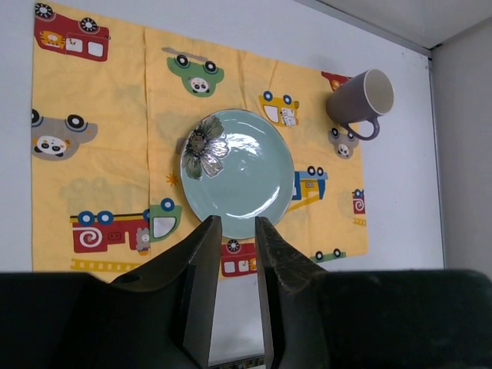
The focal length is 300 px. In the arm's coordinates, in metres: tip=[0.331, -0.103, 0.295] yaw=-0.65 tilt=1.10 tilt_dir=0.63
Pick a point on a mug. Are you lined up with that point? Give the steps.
Mug: at (364, 98)
Going straight down, the gripper lands at: (137, 227)
Offset right in the picture ≈ 0.336 m
Offset up in the picture ≈ 0.213 m
Picture right, in the arm's axes = (cos(yaw), sin(yaw)) = (cos(-0.65), sin(-0.65)) = (0.796, -0.605)
Picture up, in the arm's axes = (-sin(yaw), cos(yaw)) = (0.605, 0.796)
Move = offset right × picture right + offset up × picture up = 0.336 × (0.796, -0.605) + 0.213 × (0.605, 0.796) = (0.396, -0.034) m
Target = tip + move = (0.331, -0.103) + (0.396, -0.034) = (0.727, -0.137) m
Length of the move = √(0.396² + (-0.034)²) = 0.397 m
Lined up (within 0.02 m)? 0.397 ≥ 0.02, so no
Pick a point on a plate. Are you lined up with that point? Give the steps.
Plate: at (236, 165)
Going straight down, the gripper lands at: (137, 227)
Offset right in the picture ≈ 0.141 m
Offset up in the picture ≈ 0.095 m
Picture right, in the arm's axes = (cos(yaw), sin(yaw)) = (cos(-0.65), sin(-0.65)) = (0.796, -0.605)
Picture up, in the arm's axes = (-sin(yaw), cos(yaw)) = (0.605, 0.796)
Move = offset right × picture right + offset up × picture up = 0.141 × (0.796, -0.605) + 0.095 × (0.605, 0.796) = (0.170, -0.010) m
Target = tip + move = (0.331, -0.103) + (0.170, -0.010) = (0.501, -0.113) m
Length of the move = √(0.170² + (-0.010)²) = 0.170 m
Lined up (within 0.02 m)? 0.170 ≥ 0.02, so no
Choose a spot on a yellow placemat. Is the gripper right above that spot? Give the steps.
Yellow placemat: at (121, 88)
Going straight down, the gripper lands at: (137, 227)
Offset right in the picture ≈ -0.029 m
Offset up in the picture ≈ 0.182 m
Picture right, in the arm's axes = (cos(yaw), sin(yaw)) = (cos(-0.65), sin(-0.65)) = (0.796, -0.605)
Picture up, in the arm's axes = (-sin(yaw), cos(yaw)) = (0.605, 0.796)
Move = offset right × picture right + offset up × picture up = -0.029 × (0.796, -0.605) + 0.182 × (0.605, 0.796) = (0.087, 0.162) m
Target = tip + move = (0.331, -0.103) + (0.087, 0.162) = (0.418, 0.059) m
Length of the move = √(0.087² + 0.162²) = 0.184 m
Lined up (within 0.02 m)? 0.184 ≥ 0.02, so no
